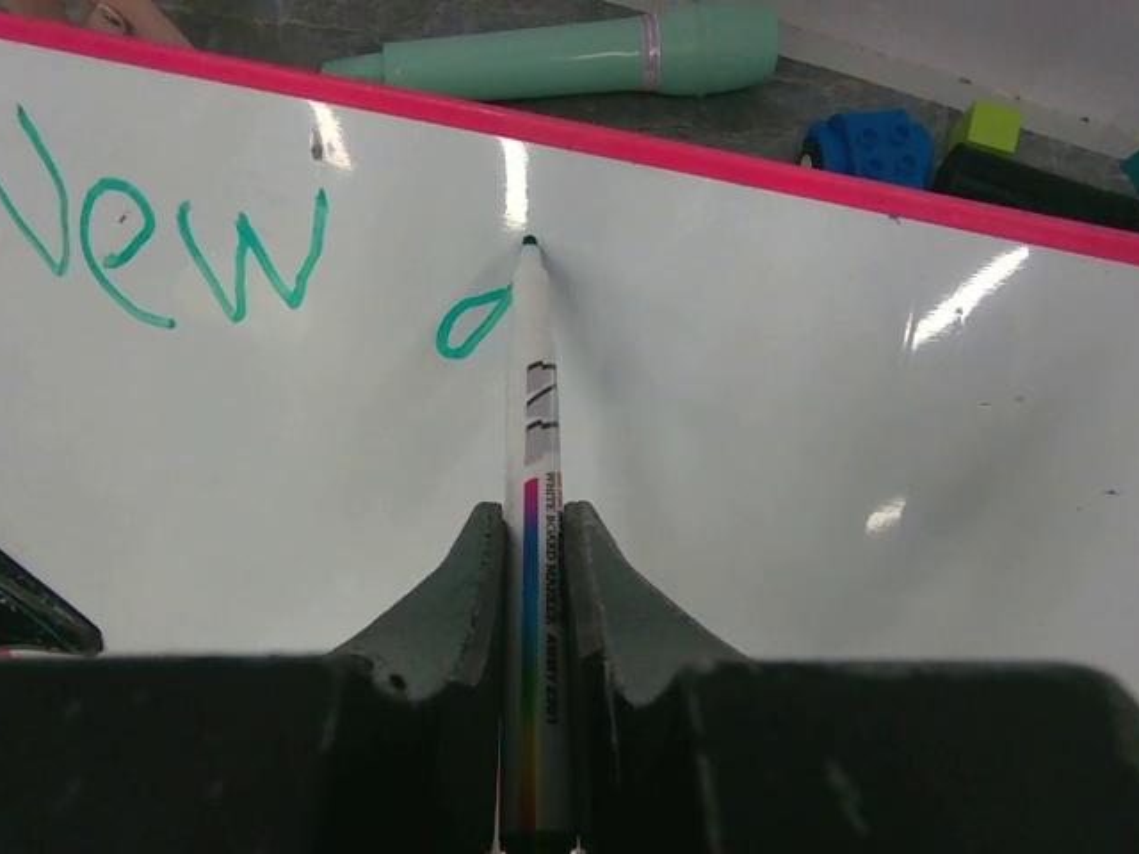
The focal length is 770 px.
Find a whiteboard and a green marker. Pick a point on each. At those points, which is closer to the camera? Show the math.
Whiteboard: pixel (929, 408), depth ≈ 17.9 cm
Green marker: pixel (698, 48), depth ≈ 38.4 cm
Depths: 17.9 < 38.4
Closer to the camera: whiteboard
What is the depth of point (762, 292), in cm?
17.4
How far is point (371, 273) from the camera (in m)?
0.194
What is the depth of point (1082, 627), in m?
0.198
